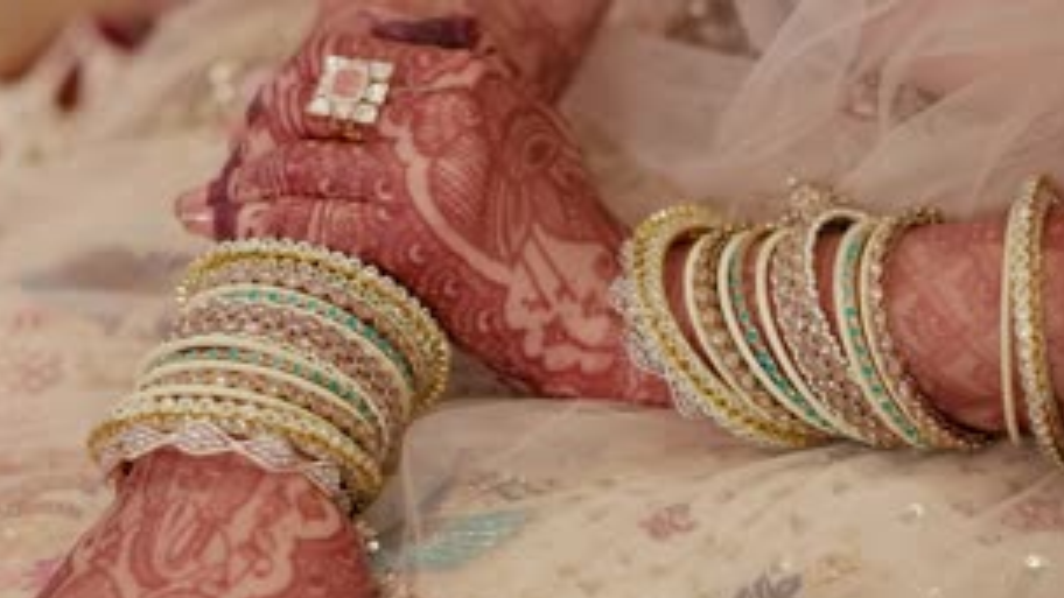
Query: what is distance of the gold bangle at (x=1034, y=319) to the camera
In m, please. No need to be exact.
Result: 0.77m or so.
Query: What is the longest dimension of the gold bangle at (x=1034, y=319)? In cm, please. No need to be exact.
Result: around 7cm
